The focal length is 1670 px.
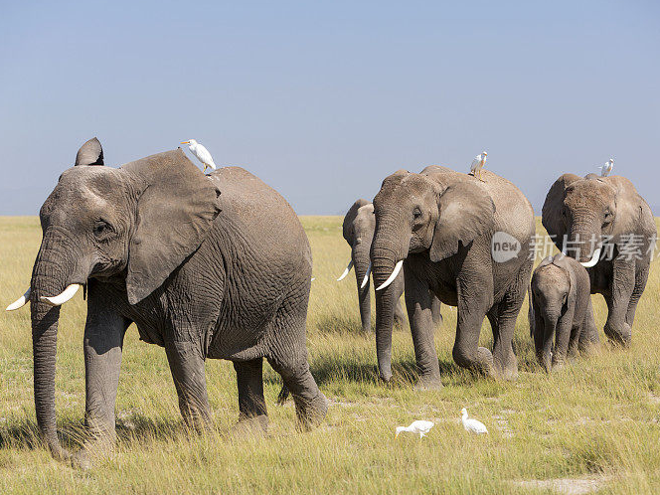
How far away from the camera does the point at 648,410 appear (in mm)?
15483

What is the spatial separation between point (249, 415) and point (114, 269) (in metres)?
3.20

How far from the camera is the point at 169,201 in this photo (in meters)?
11.0

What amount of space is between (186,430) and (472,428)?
2256mm

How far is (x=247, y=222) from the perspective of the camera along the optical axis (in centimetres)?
1199

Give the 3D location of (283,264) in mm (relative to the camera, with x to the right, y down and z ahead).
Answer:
(-346, 130, 12521)

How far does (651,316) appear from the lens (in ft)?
91.2

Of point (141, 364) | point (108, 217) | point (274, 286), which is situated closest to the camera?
point (108, 217)

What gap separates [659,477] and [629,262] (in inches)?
495

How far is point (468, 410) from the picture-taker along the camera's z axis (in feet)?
51.6

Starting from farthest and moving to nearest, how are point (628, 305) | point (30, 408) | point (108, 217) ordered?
point (628, 305), point (30, 408), point (108, 217)

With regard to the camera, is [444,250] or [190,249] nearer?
[190,249]

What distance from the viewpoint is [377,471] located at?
35.8 feet

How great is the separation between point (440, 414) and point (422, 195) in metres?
2.16

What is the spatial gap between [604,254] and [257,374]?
404 inches

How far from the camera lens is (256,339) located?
42.0 ft

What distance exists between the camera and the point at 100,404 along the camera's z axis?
1119 cm

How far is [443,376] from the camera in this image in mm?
18420

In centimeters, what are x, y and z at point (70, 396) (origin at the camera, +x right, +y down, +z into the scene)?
(-264, 151, 1693)

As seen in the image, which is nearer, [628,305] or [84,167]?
[84,167]

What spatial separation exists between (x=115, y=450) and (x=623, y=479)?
3.59 metres

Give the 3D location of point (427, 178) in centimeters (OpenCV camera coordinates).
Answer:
(96, -68, 1646)

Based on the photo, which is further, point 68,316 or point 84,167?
point 68,316
